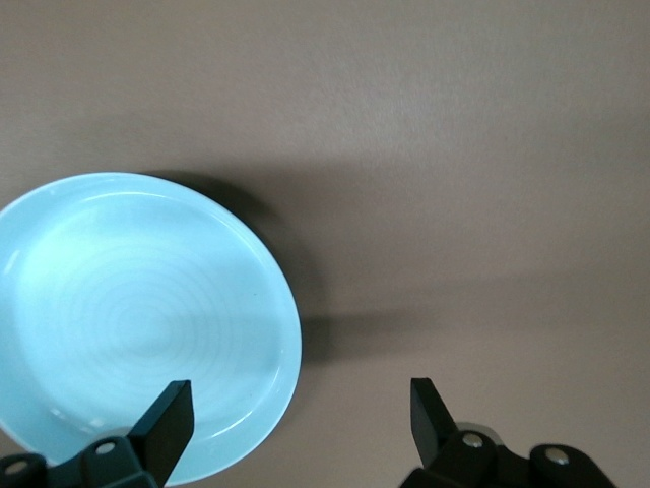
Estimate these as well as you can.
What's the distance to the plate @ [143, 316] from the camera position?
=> About 228 mm.
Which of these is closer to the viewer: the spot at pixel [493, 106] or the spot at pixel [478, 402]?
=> The spot at pixel [493, 106].
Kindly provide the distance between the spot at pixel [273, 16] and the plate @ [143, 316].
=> About 179 mm.
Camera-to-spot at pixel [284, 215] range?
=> About 218 mm.
